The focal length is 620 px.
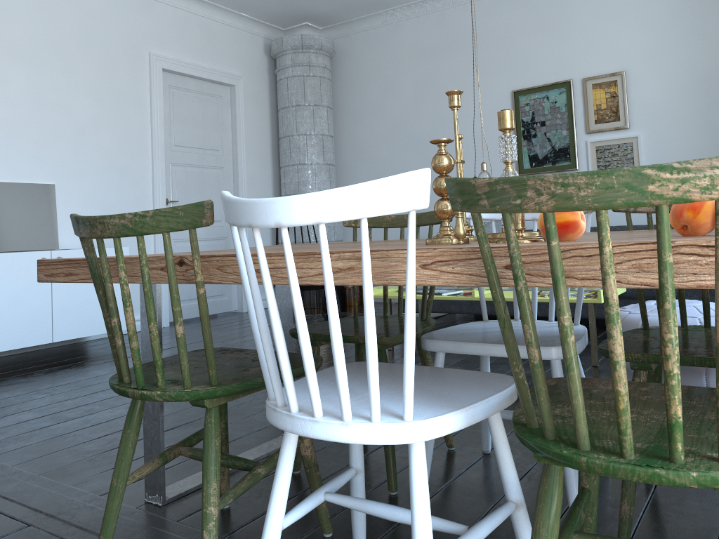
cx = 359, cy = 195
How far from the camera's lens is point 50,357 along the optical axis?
13.9 ft

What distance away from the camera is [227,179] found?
6363 millimetres

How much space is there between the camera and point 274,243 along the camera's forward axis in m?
6.79

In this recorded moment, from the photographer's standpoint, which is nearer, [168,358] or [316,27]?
[168,358]

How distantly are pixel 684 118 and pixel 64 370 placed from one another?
4.92 m

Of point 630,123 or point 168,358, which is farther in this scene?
point 630,123

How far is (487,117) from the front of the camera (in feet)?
19.7

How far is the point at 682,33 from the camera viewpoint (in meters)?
5.07

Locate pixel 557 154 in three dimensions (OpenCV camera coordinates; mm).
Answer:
(1795, -379, 5614)

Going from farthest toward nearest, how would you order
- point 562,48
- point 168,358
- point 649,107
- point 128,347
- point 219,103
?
1. point 219,103
2. point 562,48
3. point 649,107
4. point 128,347
5. point 168,358

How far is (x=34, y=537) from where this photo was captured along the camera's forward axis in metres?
1.60

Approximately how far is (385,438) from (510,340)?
261mm

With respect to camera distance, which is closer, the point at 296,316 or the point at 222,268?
the point at 296,316

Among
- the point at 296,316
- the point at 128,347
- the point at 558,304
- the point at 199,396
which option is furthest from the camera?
the point at 128,347

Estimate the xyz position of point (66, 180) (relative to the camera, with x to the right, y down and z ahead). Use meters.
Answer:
(-2.31, -0.12, 4.86)

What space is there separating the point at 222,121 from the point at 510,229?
5802mm

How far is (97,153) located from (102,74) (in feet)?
2.21

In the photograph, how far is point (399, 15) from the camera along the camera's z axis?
657 centimetres

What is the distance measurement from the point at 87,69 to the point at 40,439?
3.47 meters

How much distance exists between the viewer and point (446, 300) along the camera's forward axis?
194 inches

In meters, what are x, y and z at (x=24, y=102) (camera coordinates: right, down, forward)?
(-2.51, -0.70, 4.63)

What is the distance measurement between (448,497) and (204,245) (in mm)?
4675

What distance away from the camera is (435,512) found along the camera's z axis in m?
1.64
